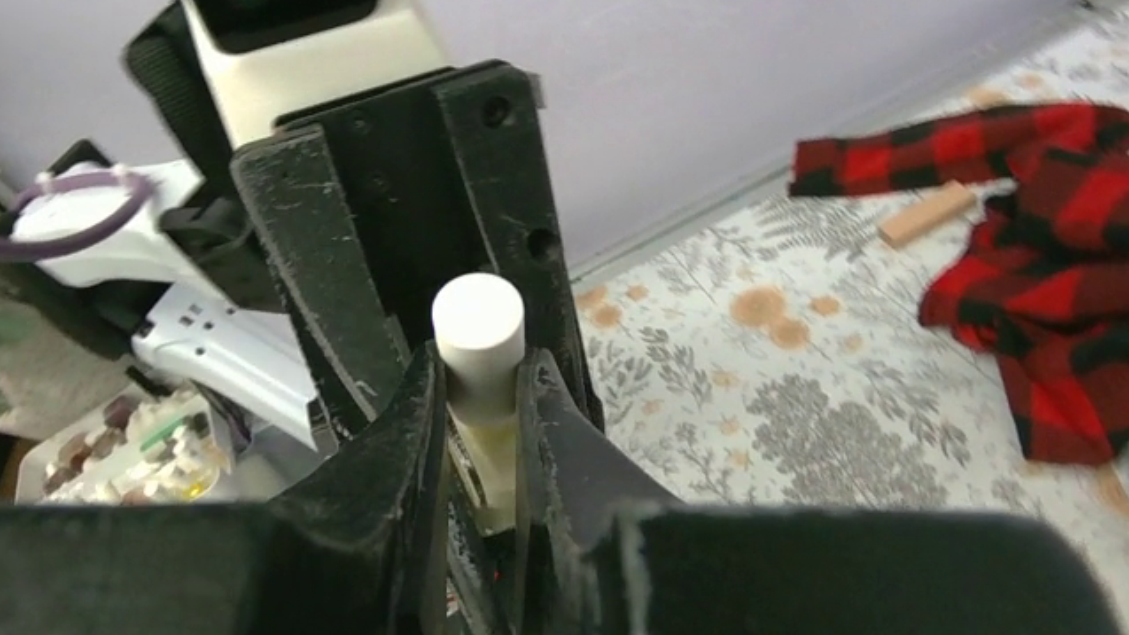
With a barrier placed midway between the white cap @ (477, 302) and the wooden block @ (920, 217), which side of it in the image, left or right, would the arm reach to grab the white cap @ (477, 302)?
Left
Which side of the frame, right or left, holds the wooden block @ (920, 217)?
Right
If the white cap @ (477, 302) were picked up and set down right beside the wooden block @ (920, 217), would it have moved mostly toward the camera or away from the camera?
Away from the camera
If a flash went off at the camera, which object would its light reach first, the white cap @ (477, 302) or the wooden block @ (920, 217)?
The white cap
